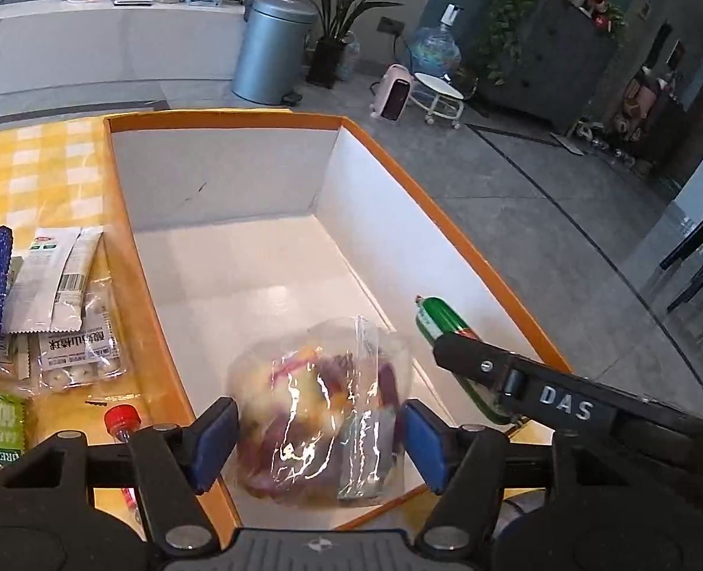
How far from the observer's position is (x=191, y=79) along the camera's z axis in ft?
4.909

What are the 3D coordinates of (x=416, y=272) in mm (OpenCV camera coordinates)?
(50, -10, 336)

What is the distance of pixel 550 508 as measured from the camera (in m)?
0.063

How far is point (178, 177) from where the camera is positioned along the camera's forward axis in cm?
32.3

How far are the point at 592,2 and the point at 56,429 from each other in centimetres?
346.5

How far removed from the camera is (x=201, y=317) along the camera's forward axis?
0.305 meters

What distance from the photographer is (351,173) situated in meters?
0.378

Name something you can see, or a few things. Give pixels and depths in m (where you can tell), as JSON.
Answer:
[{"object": "orange-rimmed box", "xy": [222, 115], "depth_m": 0.306}, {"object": "clear snack bag", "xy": [317, 412]}]

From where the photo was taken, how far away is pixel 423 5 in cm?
200.3

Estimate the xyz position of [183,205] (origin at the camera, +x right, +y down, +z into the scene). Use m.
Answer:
(-0.139, -0.068, 0.344)

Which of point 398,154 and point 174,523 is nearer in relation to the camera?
point 174,523

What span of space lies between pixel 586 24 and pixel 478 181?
1752 mm

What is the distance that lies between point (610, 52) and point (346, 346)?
3.581m

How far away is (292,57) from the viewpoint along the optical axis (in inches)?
56.78

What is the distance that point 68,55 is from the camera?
3.747 feet

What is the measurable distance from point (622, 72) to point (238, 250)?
4392 mm

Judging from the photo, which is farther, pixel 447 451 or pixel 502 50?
pixel 502 50

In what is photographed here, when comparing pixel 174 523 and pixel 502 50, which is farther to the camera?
pixel 502 50
